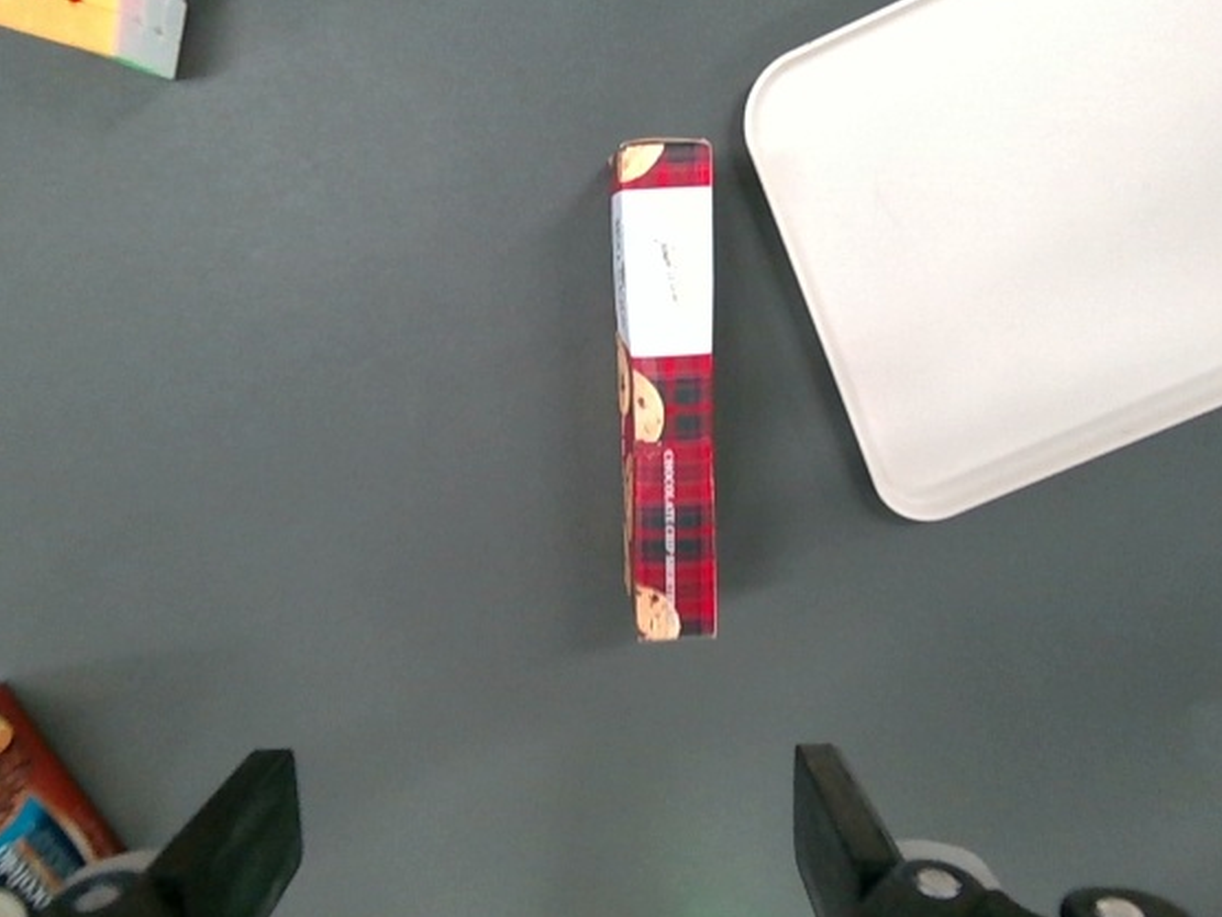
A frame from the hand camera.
Can you confirm whether the white label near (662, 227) is wider than 0.031 m? Return a boolean.
Answer:
True
If the fingers spread to 0.02 m, is the box near (662, 177) too wide for them? Return a boolean.
Answer:
True
